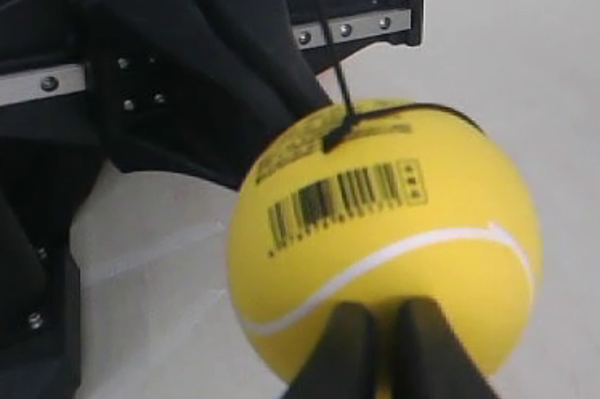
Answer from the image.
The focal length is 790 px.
- Q: Based on the wrist camera image, which vertical direction must the end effector shift to point directly at the barcode label at (342,186)?
- Up
